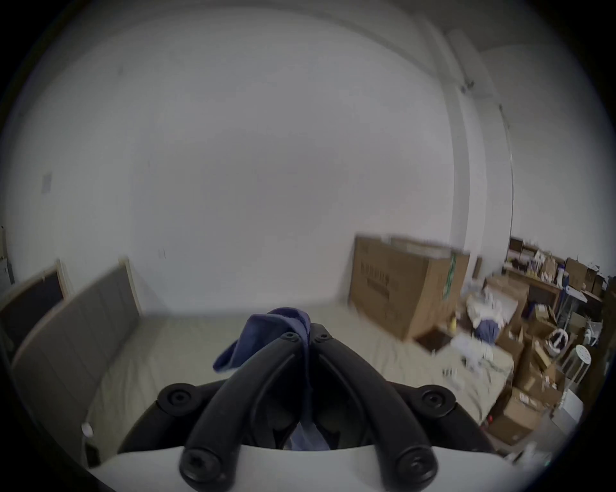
Where along the depth axis is the surface at 168,154, counting from the camera? Roughly is fine. Answer: 0.7 meters
Check if the surface at 421,206 is closer to camera than the surface at 368,173. Yes or no? Answer: no
Out of the surface at 445,191 and the surface at 350,298, which one is the farther away? Answer: the surface at 445,191
In the actual world, the surface at 445,191 is how far from the surface at 350,298? Roughly is fine. Answer: 1.5 meters
please estimate depth for the surface at 441,125
Roughly is fine. Answer: 1.4 meters
How far is the surface at 194,117 from where the picture was taken? Roughly is fine. Answer: 0.7 meters
What's the spatial distance between the surface at 168,154 and the surface at 421,206? Roughly is fine. Answer: 1.9 meters
